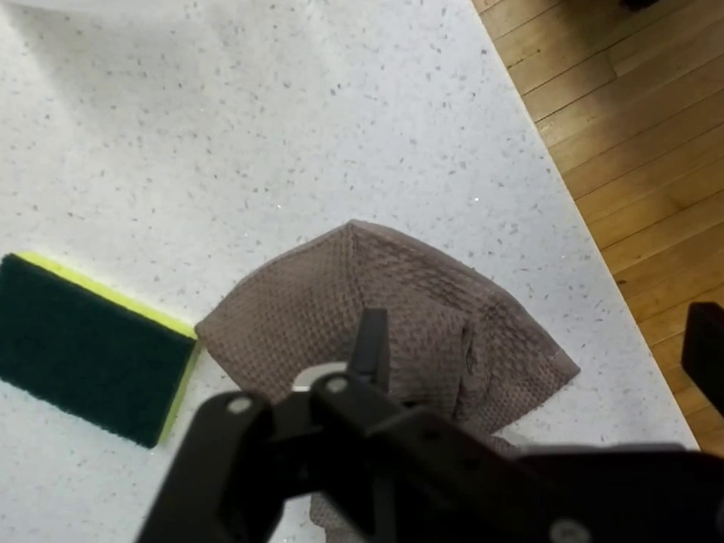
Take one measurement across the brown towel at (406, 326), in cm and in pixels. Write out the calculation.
Physical size ~ 17.8 cm
Edge pixels: (226, 297), (563, 352)
Apparent size = sqrt((563 - 226)**2 + (352 - 297)**2) = 341 px
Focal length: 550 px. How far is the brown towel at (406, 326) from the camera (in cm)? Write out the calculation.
Depth = focal length * physical size / apparent size = 550 * 17.8 / 341 = 28.7 cm
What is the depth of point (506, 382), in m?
0.292
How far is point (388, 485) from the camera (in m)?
0.094
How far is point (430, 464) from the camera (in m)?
0.084
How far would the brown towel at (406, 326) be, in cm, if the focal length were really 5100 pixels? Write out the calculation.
Depth = focal length * physical size / apparent size = 5100 * 17.8 / 341 = 266.2 cm
